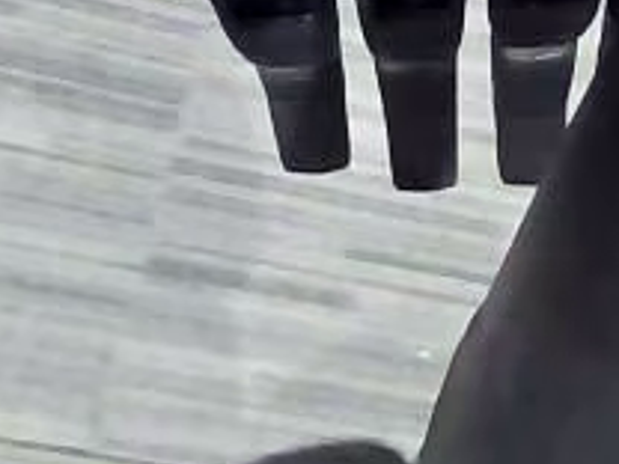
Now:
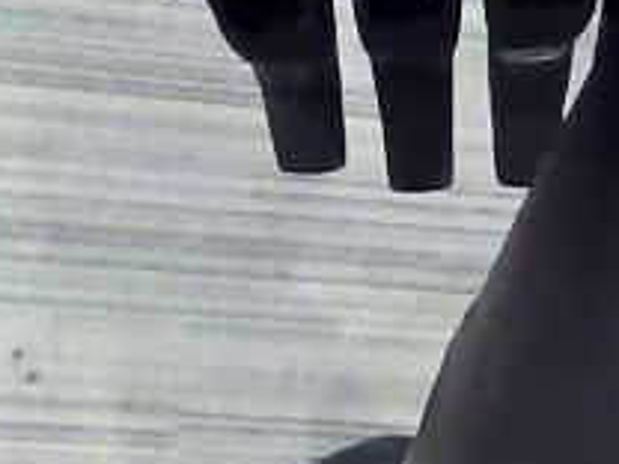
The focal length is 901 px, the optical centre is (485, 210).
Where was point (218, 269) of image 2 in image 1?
out of view
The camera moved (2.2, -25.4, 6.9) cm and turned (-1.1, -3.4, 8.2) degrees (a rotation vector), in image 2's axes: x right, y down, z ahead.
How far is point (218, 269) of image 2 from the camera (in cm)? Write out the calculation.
Same point in image 1: out of view, so can't triangulate
Depth ≈ 60.1 cm
